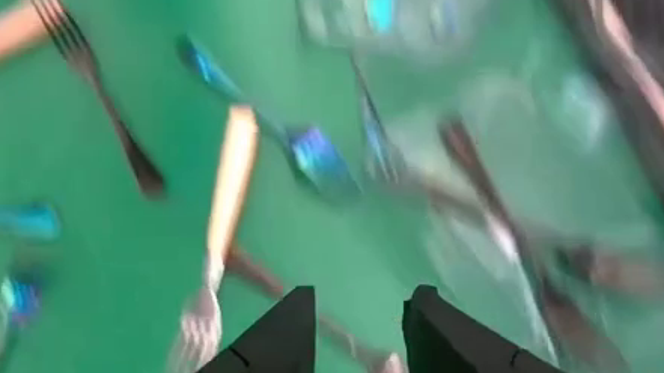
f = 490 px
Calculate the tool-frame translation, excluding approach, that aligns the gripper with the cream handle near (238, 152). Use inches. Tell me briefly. Move the gripper 2.7 inches left and 1.0 inches down.
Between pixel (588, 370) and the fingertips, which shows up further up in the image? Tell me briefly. In the image, the fingertips appear further up.
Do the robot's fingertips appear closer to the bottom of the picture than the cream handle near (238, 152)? Yep.
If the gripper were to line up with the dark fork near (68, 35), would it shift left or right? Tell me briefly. From what I can see, left.
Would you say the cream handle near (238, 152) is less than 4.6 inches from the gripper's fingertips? nope
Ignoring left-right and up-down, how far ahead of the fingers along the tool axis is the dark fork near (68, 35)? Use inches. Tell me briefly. Roughly 14.3 inches.
